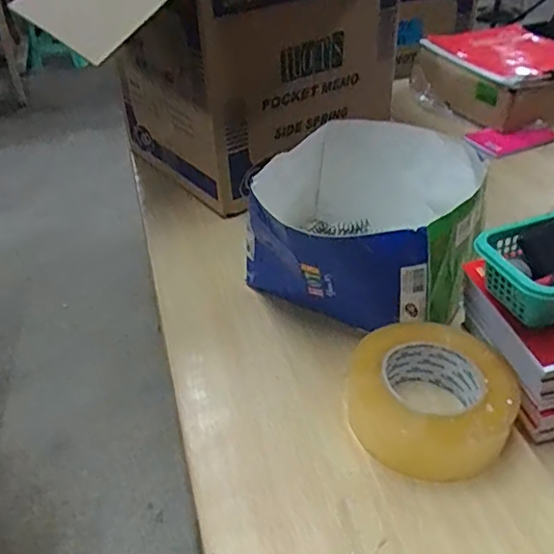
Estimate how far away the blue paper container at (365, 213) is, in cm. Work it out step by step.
Opposite edges: (247, 224), (483, 224)
Physical size ≈ 25.0 cm
Apparent size = 483 − 247 = 236 px
Focal length ≈ 570 px
Depth = focal length × physical size / apparent size = 570 × 25.0 / 236 = 60.4 cm
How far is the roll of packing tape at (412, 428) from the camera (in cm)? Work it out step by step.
Opposite edges: (344, 401), (520, 401)
Physical size ≈ 14.6 cm
Apparent size = 520 − 344 = 176 px
Depth = focal length × physical size / apparent size = 570 × 14.6 / 176 = 47.3 cm
